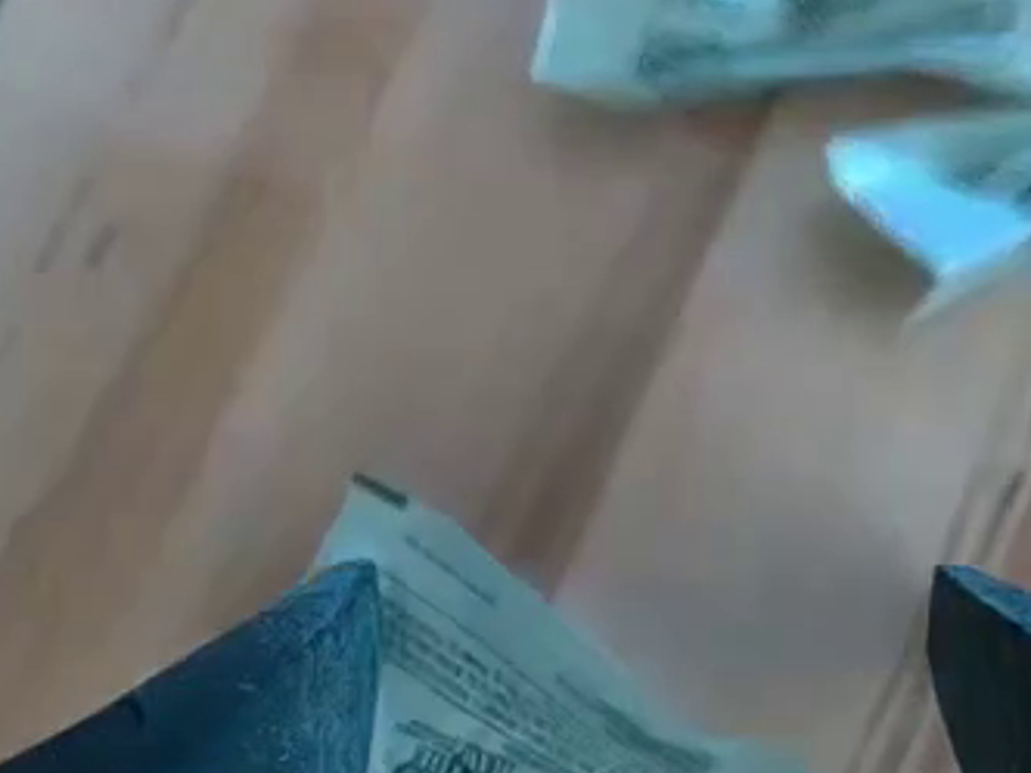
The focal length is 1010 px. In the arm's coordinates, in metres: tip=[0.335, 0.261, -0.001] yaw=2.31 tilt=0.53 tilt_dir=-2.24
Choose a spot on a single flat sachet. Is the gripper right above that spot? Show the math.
Single flat sachet: pixel (541, 734)
Spot straight below the gripper: (670, 601)
Gap right in the picture ≈ -0.015 m
Gap up in the picture ≈ -0.015 m
Picture right, in the arm's axes = (cos(yaw), sin(yaw)) = (cos(2.31), sin(2.31)) = (-0.674, 0.739)
Picture up, in the arm's axes = (-sin(yaw), cos(yaw)) = (-0.739, -0.674)
Move = gap right × picture right + gap up × picture up = -0.015 × (-0.674, 0.739) + (-0.015) × (-0.739, -0.674) = (0.021, -0.001) m
Target = tip + move = (0.335, 0.261) + (0.021, -0.001) = (0.356, 0.260) m
Length of the move = √(0.021² + (-0.001)²) = 0.021 m
Lined up (within 0.02 m)? 0.021 ≥ 0.02, so no
